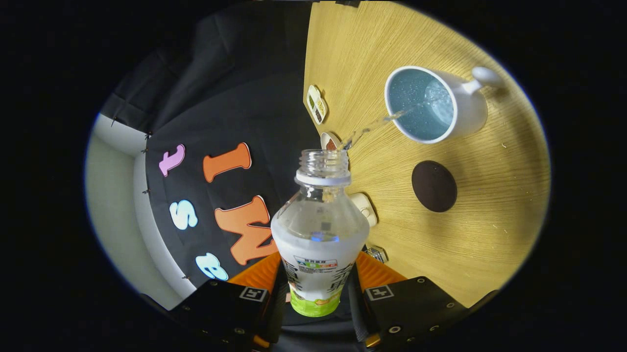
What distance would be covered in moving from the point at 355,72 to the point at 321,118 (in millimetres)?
342

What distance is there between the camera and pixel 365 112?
0.354 meters

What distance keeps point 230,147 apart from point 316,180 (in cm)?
87.8

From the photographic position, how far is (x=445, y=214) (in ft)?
0.764

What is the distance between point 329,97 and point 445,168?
0.445 m

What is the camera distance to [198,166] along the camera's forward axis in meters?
0.760

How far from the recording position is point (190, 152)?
0.772m

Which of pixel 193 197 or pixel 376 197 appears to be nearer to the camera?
pixel 376 197

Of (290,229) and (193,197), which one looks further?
(193,197)

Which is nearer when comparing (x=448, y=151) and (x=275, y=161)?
(x=448, y=151)

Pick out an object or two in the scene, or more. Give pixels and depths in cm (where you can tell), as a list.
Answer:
- round dark brown coaster (434, 186): 24.0 cm
- loose black cloth backdrop (230, 88): 83.5 cm
- pale yellow wood-grain counter (480, 230)
- cup (431, 105): 14.4 cm
- plain light wall (110, 195)

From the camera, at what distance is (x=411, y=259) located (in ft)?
1.284

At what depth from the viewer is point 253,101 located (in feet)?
2.720

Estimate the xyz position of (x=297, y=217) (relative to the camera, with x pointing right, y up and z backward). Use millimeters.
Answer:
(-11, -22, -86)

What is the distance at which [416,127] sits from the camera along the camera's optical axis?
139 mm

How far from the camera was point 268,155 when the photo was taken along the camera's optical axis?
78.1 cm

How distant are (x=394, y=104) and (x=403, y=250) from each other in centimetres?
49.8

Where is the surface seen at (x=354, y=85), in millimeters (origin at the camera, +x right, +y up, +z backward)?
(94, 282, -329)
